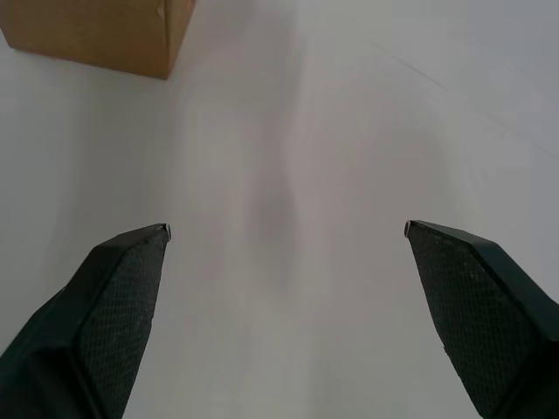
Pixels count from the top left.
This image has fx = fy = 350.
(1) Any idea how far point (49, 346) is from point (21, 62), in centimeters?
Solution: 17.4 cm
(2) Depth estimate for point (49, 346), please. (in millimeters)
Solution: 53 mm
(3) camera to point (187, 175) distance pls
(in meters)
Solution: 0.171 m
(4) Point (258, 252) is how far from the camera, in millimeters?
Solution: 160 mm
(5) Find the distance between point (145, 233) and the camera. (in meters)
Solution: 0.086 m
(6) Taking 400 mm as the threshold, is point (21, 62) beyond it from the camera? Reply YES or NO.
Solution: NO
